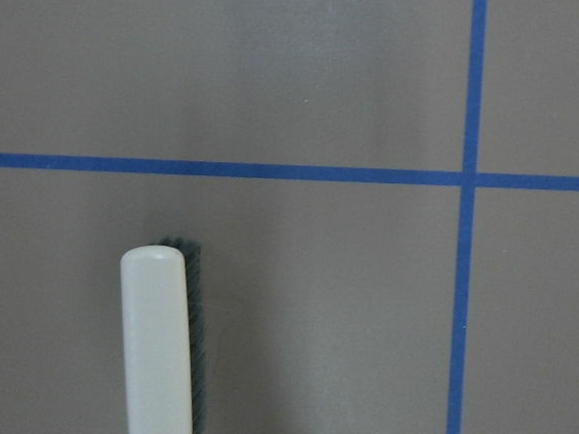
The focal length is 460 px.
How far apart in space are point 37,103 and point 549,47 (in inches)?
13.97

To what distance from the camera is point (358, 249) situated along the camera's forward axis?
32.4 centimetres

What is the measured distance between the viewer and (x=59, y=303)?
1.078ft

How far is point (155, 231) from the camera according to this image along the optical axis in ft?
1.070

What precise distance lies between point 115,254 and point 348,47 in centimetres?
21.6

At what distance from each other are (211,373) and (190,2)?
259mm

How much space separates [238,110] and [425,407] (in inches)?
9.72

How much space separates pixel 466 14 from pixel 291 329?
0.249m

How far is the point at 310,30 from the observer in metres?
0.318

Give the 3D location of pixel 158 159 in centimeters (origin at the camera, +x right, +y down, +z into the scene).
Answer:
(-9.1, -4.0, 32.4)

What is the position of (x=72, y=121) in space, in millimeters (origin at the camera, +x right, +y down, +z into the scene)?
(-150, -66, 323)

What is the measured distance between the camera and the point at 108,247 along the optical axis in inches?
12.86

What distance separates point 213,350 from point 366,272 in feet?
0.399

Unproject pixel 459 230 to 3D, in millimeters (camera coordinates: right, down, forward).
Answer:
(118, 9, 322)

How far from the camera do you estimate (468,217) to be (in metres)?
0.322

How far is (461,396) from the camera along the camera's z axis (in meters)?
0.327

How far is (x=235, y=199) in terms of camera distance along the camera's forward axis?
0.324m

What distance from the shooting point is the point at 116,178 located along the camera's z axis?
0.324 meters
